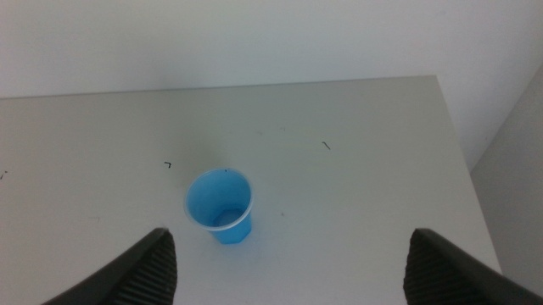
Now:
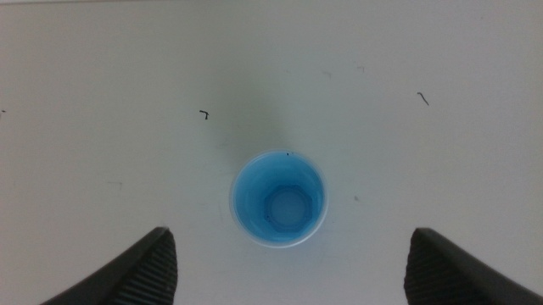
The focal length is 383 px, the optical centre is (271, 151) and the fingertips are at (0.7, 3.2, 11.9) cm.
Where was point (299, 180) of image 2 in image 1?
[238, 201]
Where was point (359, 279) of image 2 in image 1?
[290, 273]
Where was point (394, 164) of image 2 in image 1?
[310, 190]
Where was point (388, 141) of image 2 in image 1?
[304, 174]
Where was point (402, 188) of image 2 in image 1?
[318, 206]
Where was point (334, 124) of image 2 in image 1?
[265, 166]
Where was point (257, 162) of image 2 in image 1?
[205, 177]
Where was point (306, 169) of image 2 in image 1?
[241, 184]
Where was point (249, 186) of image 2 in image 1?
[199, 201]
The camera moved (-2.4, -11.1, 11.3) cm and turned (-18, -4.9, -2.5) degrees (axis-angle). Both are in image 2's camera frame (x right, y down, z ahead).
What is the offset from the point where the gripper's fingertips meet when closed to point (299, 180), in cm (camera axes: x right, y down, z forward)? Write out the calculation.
Same point in image 1: (238, 201)
Lens distortion: small
With the camera's turn undone = (238, 201) rotated by (18, 4.9, 2.5) degrees = (271, 79)
Disparity in y = 79 - 180 = -101 px
Pixels from centre = 79 - 151 = -72 px
Depth = (focal length × move down - pixels from centre × move ahead) / disparity = (383 × (-11.1) - (-72) × 11.3) / (-101) = (-4251.3 - (-813.6)) / (-101) = -3437.7 / (-101) = 34.0 cm
Right of the camera = (x - centre x) × depth / focal length = (299 - 271) × 34.0 / 383 = 2.5 cm
Down from the camera = (y - centre y) × depth / focal length = (180 - 151) × 34.0 / 383 = 2.6 cm
From the fingertips = (right, down, depth) - fingertips = (2.5, 2.6, 34.0) - (0.7, 3.2, 11.9) = (1.8, -0.6, 22.1) cm
Would closing now pinch that exact spot? no
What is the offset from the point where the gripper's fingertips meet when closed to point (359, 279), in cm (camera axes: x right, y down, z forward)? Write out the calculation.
Same point in image 1: (290, 273)
Lens distortion: small
With the camera's turn undone = (290, 273) rotated by (18, 4.9, 2.5) degrees = (319, 151)
Disparity in y = 151 - 279 = -128 px
Pixels from centre = 151 - 151 = 0 px
Depth = (focal length × move down - pixels from centre × move ahead) / disparity = (383 × (-11.1) - 0 × 11.3) / (-128) = (-4251.3 - 0) / (-128) = -4251.3 / (-128) = 33.2 cm
Right of the camera ≈ 7.5 cm
Down from the camera ≈ 11.0 cm
From the fingertips = (right, down, depth) - fingertips = (7.5, 11.0, 33.2) - (0.7, 3.2, 11.9) = (6.8, 7.8, 21.3) cm
Would closing now pinch that exact spot? no
